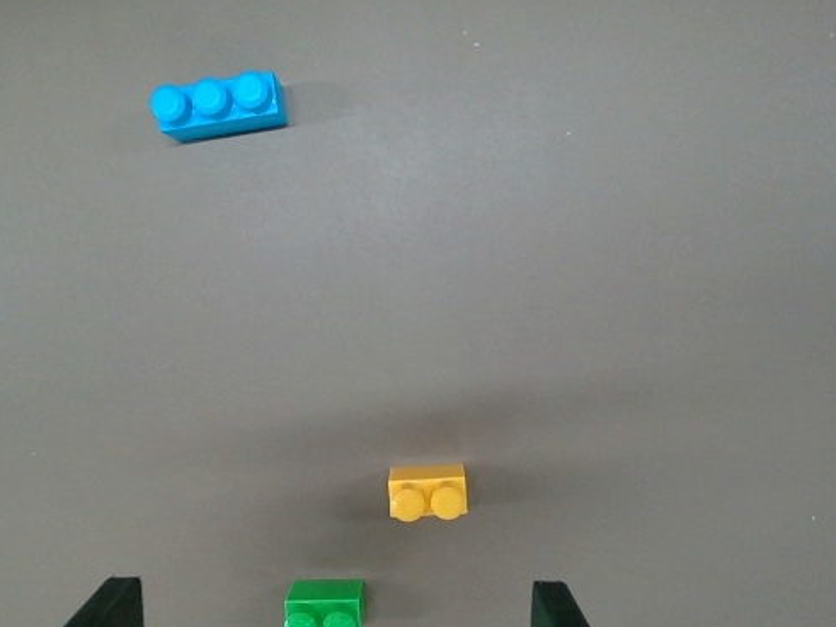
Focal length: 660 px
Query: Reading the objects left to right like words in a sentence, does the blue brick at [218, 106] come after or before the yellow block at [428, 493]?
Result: before
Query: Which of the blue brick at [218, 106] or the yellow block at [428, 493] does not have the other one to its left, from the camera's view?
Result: the blue brick
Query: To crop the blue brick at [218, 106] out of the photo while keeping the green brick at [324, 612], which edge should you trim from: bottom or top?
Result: top
